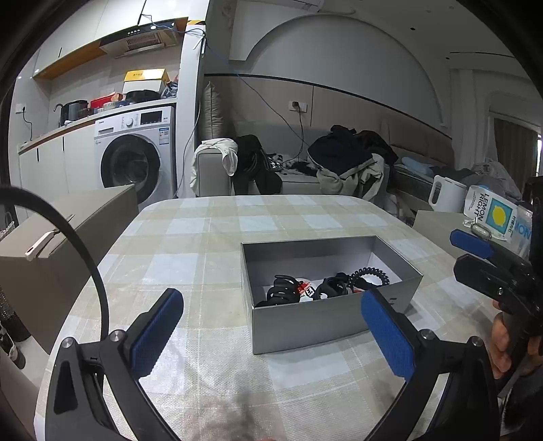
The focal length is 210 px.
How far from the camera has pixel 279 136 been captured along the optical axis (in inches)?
62.85

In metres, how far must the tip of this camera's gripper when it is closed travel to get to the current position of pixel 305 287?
0.13

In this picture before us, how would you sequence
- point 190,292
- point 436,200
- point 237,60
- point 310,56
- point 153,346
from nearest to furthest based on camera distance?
point 153,346 < point 190,292 < point 436,200 < point 237,60 < point 310,56

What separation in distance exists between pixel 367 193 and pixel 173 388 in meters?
1.51

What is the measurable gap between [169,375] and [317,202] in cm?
54.3

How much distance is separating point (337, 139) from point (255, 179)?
27.41 inches

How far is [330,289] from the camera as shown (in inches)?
7.52

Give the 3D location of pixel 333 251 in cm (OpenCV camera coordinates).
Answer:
(7.7, 2.5, 25.4)

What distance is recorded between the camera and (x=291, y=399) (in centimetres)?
12.7

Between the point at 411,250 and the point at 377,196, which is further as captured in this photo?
the point at 377,196

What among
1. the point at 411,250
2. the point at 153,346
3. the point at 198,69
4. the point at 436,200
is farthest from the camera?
the point at 198,69

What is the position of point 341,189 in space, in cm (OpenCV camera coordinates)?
(44.3, -26.8, 125.2)

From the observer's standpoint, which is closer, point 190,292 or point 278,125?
point 190,292

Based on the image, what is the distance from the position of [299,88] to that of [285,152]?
707 millimetres

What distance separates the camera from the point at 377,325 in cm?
8.5

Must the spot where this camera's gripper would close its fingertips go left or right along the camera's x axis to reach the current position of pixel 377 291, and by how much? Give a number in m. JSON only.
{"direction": "right", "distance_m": 0.056}

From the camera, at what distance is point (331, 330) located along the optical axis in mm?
173

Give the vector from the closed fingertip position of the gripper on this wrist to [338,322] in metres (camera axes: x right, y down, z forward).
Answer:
(0.060, 0.047, 0.038)

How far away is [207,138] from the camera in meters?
1.28

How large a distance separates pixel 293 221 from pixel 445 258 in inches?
13.94

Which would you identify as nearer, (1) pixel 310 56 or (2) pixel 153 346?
(2) pixel 153 346

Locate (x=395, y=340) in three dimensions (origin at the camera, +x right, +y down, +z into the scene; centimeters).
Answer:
(5.1, 4.5, 6.6)

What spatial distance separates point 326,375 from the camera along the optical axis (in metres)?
0.15

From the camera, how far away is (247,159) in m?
1.26

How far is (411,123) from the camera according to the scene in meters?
1.90

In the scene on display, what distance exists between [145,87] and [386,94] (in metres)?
2.40

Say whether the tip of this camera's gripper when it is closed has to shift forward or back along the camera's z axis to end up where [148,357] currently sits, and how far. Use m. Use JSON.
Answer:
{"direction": "back", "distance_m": 0.069}
